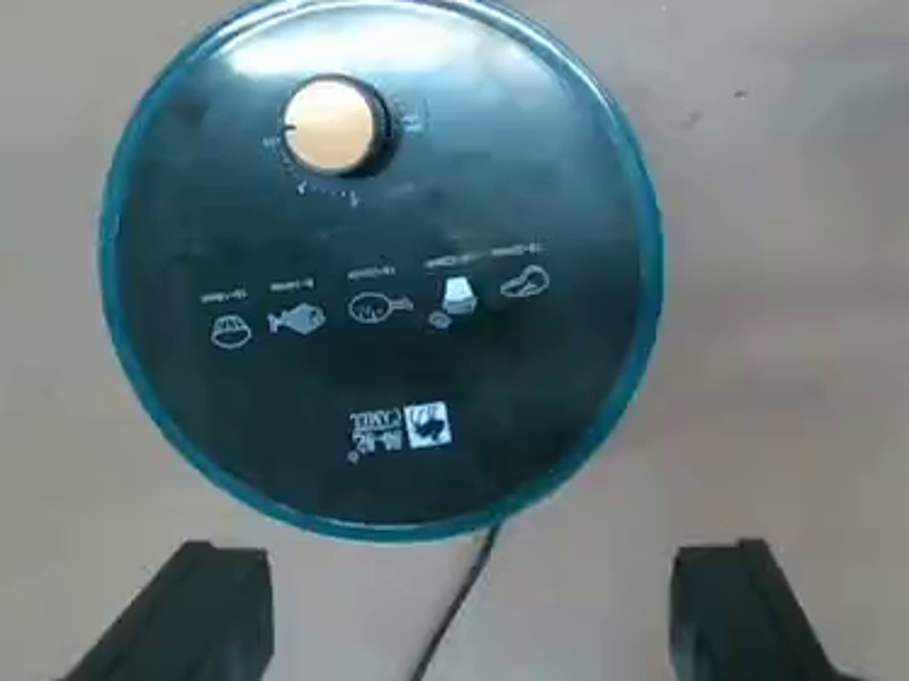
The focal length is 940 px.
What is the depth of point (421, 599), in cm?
63.9
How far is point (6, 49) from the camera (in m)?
0.603
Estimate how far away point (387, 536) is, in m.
0.356
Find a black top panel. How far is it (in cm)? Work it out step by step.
Location: (387, 378)
Opposite edges: (178, 55), (585, 462)
Size in the image = sqrt((585 - 178)^2 + (462 - 55)^2) = 576 px
Actual size ≈ 20.9 cm
Depth = focal length * actual size / size in the image = 940 * 20.9 / 576 = 34.1 cm
